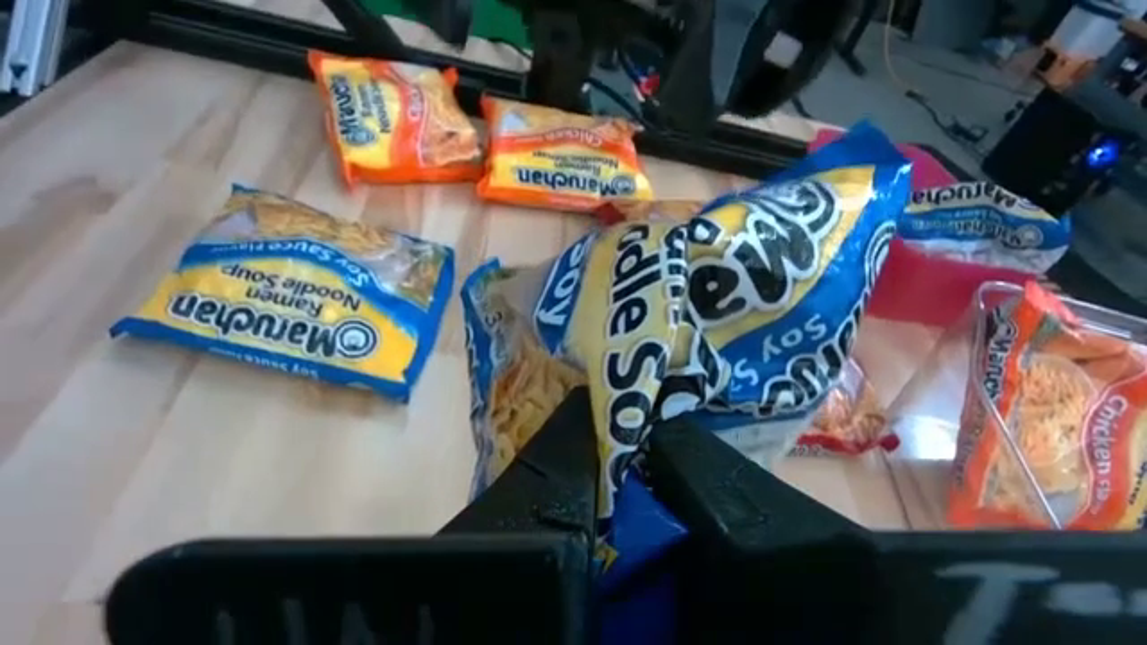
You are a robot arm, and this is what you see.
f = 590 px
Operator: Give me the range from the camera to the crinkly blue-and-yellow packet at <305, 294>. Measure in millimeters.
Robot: 287 mm
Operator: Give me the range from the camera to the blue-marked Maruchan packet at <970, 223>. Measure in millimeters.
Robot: 424 mm
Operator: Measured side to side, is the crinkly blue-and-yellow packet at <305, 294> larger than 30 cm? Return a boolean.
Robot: false
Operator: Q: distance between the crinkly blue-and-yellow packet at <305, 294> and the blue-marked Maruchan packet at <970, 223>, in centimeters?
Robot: 44.8 cm
